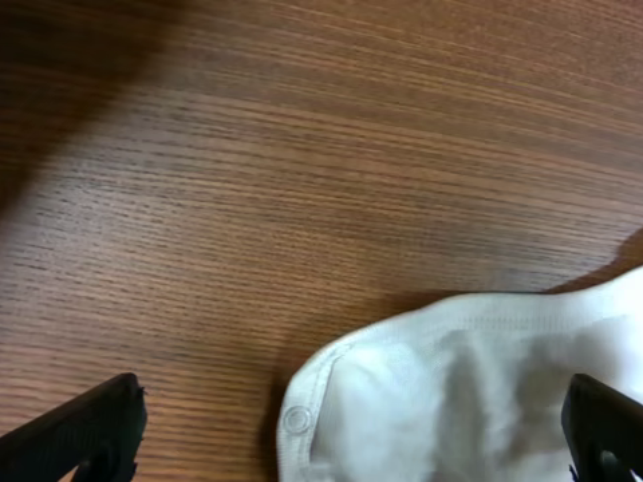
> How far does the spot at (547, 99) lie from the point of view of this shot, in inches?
6.4 in.
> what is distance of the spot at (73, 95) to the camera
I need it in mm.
141 mm.
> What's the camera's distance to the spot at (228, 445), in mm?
152 mm.
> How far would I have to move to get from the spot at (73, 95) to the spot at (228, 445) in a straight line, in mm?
125 mm.
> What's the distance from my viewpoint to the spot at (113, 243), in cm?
14.4 cm.
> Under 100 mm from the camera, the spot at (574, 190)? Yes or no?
No.
